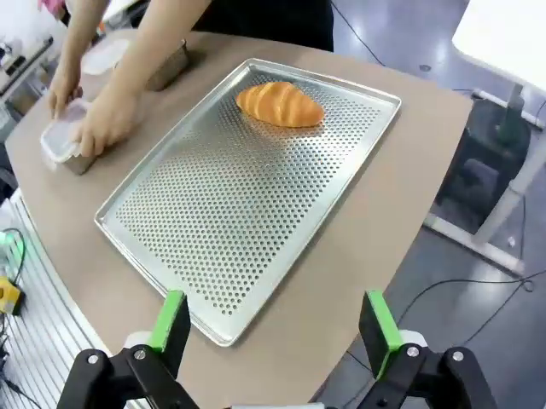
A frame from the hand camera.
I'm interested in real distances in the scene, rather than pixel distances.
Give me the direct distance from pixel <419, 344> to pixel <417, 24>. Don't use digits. two hundred sixty-six centimetres
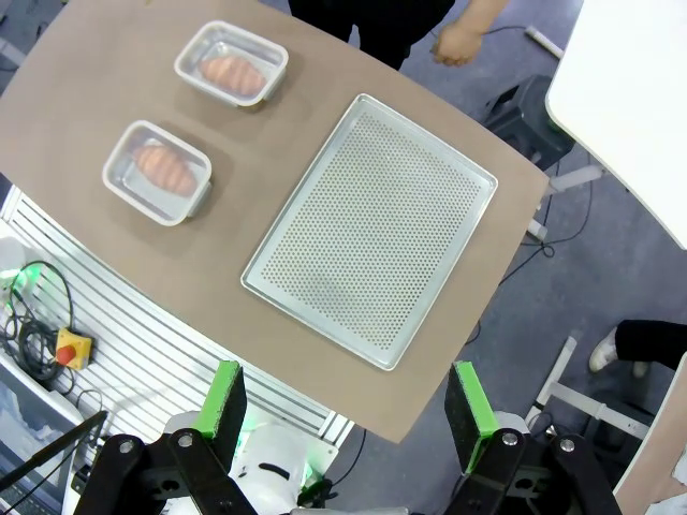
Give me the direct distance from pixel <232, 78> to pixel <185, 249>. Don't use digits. thirty-two centimetres
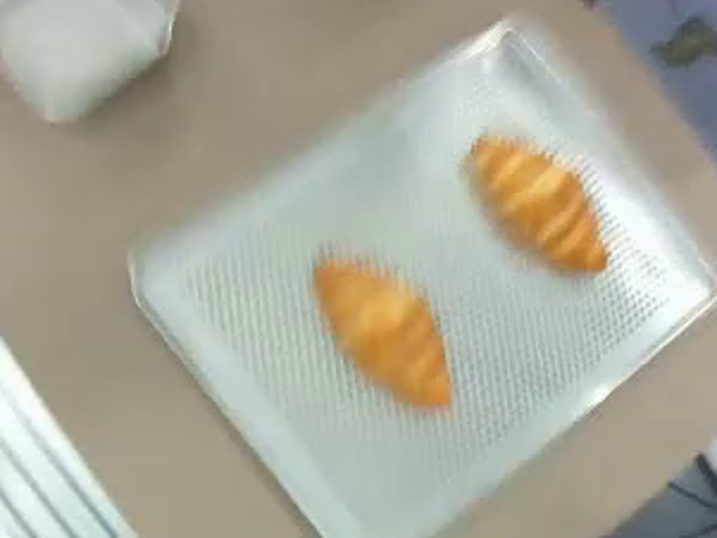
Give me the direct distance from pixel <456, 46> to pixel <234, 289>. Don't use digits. twenty-nine centimetres
